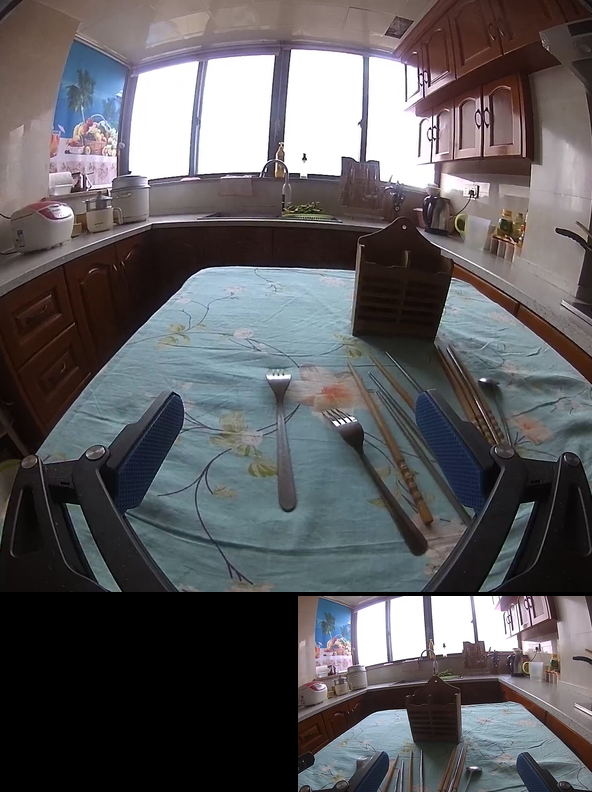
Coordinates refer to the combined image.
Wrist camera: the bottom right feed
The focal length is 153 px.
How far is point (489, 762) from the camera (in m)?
0.301
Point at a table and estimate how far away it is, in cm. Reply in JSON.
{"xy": [502, 782], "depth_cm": 23.9}
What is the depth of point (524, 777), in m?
0.090
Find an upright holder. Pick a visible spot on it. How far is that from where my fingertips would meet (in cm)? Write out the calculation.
Where the fingertips would meet: pixel (453, 749), depth ≈ 12.9 cm
Upright holder: pixel (433, 714), depth ≈ 38.8 cm
Ahead = object depth - fingertip depth = 38.8 - 12.9 = 25.9 cm
Right of the fingertips ≈ -4.6 cm
Down from the fingertips ≈ -1.7 cm
Total distance = √(ahead² + right² + down²) = √(25.9² + (-4.6)² + (-1.7)²) = 26.4 cm
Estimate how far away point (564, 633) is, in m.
0.629
